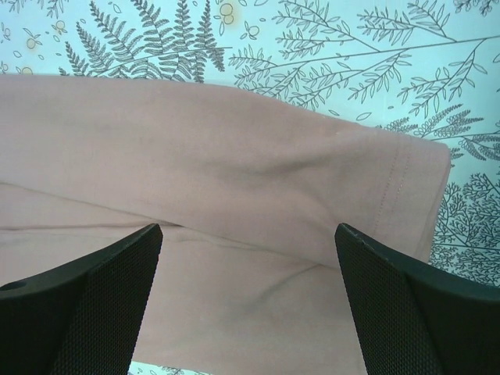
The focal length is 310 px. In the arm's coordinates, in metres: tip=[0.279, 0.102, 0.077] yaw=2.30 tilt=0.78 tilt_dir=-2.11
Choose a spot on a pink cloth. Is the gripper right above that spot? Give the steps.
Pink cloth: at (248, 179)
Spot straight below the gripper: (275, 206)
Error right in the picture ≈ -0.019 m
Error up in the picture ≈ 0.018 m
Picture right, in the arm's axes = (cos(yaw), sin(yaw)) = (cos(2.30), sin(2.30)) = (-0.666, 0.746)
Picture up, in the arm's axes = (-sin(yaw), cos(yaw)) = (-0.746, -0.666)
Move = error right × picture right + error up × picture up = -0.019 × (-0.666, 0.746) + 0.018 × (-0.746, -0.666) = (-0.001, -0.026) m
New position = tip + move = (0.279, 0.102) + (-0.001, -0.026) = (0.278, 0.076) m
Distance to move = √((-0.001)² + (-0.026)²) = 0.026 m
Lined up (within 0.02 m)? 0.026 ≥ 0.02, so no
